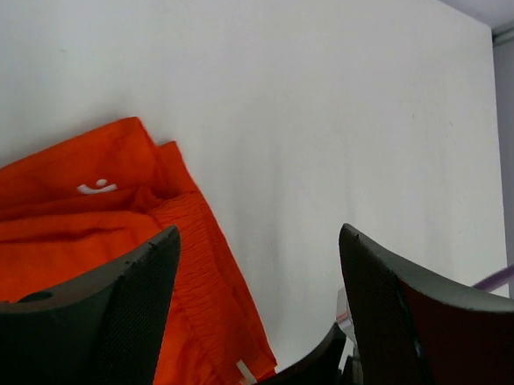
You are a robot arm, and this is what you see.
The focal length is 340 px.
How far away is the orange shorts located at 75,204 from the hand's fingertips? 18.0 cm.
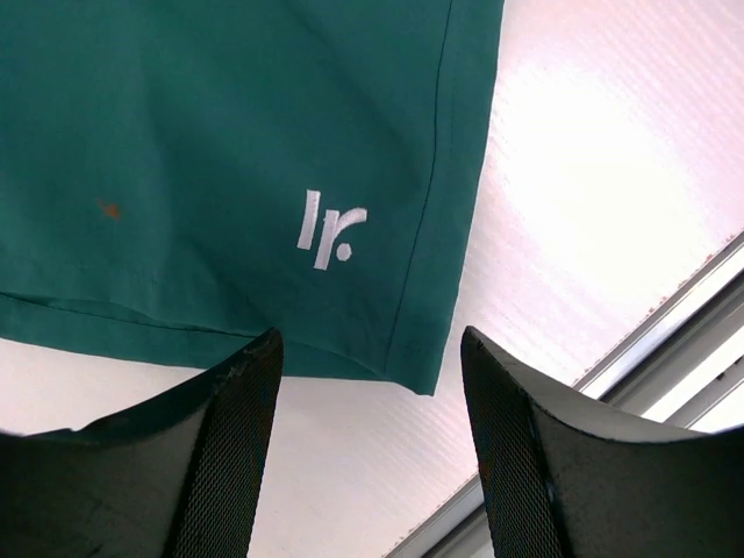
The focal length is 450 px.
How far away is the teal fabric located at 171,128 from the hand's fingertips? 11.5 cm.
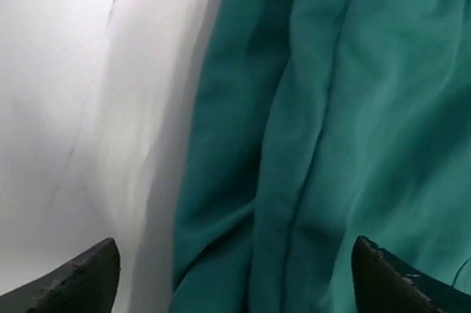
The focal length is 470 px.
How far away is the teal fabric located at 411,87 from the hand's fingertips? 7.1 cm.
